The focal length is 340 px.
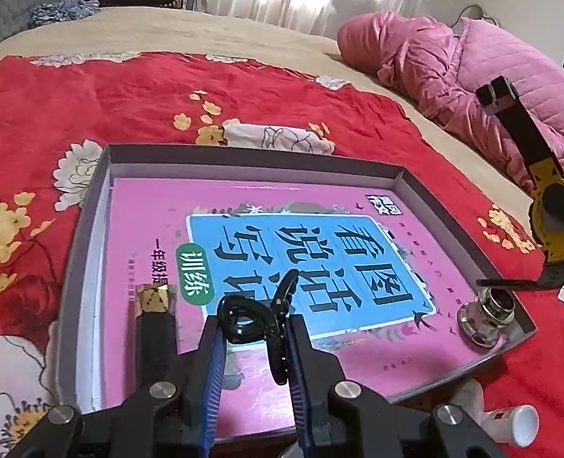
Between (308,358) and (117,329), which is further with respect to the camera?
(117,329)

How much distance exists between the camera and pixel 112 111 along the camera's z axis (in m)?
0.331

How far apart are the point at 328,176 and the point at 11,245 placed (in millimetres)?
283

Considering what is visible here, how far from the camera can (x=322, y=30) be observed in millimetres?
2552

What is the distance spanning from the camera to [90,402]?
118 millimetres

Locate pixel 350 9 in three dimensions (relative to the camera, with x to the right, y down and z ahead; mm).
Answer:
(636, -1938, 2480)

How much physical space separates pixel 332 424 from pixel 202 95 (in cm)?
40.7

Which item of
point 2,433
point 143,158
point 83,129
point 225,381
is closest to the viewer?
point 2,433

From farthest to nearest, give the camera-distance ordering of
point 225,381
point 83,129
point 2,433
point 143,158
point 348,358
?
point 83,129 → point 143,158 → point 348,358 → point 225,381 → point 2,433

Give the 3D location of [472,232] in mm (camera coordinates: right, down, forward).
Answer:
(224, 3, 352)

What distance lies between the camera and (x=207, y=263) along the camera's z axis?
0.693ft

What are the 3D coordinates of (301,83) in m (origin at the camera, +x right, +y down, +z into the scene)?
(0.039, -0.272, 0.592)

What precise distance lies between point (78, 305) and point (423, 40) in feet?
3.434

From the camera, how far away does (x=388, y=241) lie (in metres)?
0.285

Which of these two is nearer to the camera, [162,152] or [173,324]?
[173,324]

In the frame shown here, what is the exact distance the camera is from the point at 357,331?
0.653 ft

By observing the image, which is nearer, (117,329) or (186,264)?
(117,329)

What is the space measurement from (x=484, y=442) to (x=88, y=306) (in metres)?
0.179

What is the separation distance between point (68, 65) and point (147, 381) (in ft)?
1.814

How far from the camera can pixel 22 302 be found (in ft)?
0.476

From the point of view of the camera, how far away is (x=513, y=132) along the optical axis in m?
0.145

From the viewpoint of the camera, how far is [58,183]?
0.227m

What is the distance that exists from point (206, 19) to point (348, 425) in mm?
1525
